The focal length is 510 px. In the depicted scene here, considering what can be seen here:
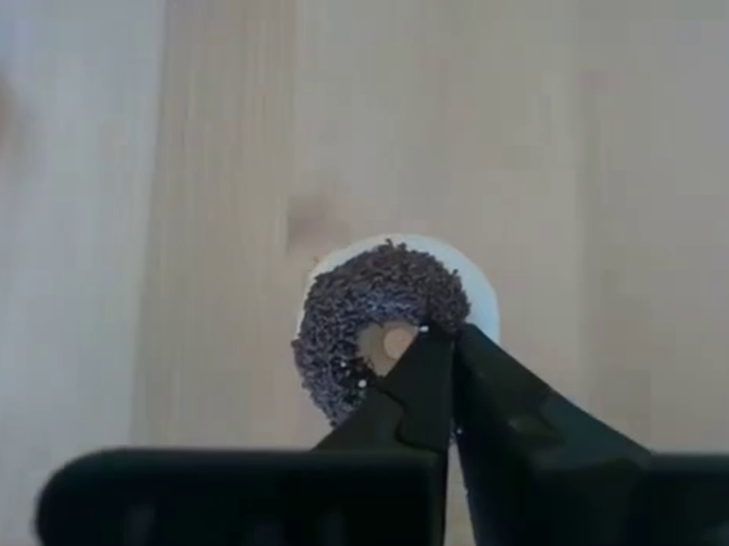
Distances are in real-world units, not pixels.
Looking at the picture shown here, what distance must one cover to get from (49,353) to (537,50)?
19.3 cm

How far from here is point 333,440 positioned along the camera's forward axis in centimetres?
6.3

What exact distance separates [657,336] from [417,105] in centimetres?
11.0

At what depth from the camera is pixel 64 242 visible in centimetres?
17.7

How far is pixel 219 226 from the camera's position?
0.173 m

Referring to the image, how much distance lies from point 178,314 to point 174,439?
0.040 meters

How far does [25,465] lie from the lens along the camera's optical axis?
16.8 cm

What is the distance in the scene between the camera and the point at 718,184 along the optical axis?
0.520 ft

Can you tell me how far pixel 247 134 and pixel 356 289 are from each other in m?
0.090

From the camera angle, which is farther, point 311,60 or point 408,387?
point 311,60

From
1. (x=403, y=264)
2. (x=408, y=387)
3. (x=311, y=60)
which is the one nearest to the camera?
(x=408, y=387)

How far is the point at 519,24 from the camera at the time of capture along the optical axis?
0.173m

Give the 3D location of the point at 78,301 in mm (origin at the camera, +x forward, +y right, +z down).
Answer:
(174, -94, 10)

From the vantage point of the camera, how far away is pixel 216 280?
171mm

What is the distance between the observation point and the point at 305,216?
0.171 meters

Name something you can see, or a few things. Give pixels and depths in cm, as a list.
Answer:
- dark sprinkled donut (369, 308): 11.3 cm

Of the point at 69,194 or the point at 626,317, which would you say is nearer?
the point at 626,317

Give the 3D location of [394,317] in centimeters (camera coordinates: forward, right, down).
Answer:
(11.1, 0.7, 1.0)
